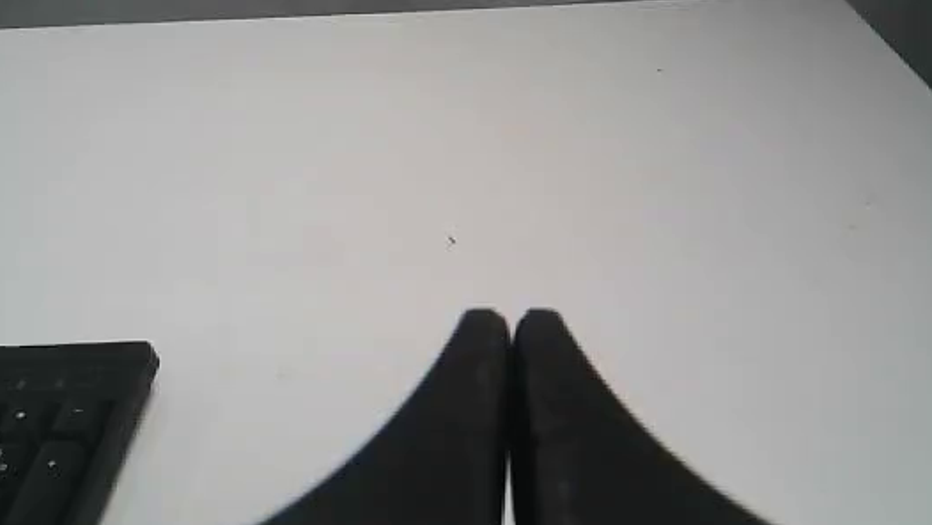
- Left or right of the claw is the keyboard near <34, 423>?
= left
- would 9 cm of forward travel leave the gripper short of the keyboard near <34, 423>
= Yep
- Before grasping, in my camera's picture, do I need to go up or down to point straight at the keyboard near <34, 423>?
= down
